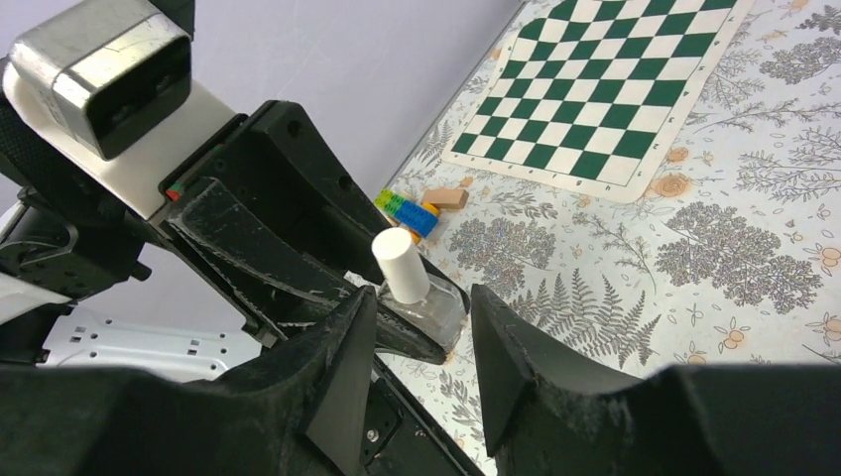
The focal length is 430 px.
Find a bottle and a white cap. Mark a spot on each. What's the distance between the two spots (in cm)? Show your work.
Bottle: at (421, 297), depth ≈ 17.3 cm
White cap: at (393, 247), depth ≈ 15.6 cm
Offset across the image ≈ 2.3 cm
Depth offset = 17.3 - 15.6 = 1.7 cm
Total distance = √(offset across the image² + depth offset²) = √(2.3² + 1.7²) = 2.9 cm
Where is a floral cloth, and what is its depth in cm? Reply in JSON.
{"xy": [684, 277], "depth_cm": 39.0}
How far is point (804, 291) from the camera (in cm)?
33.3
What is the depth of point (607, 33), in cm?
60.3
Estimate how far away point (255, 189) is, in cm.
18.3
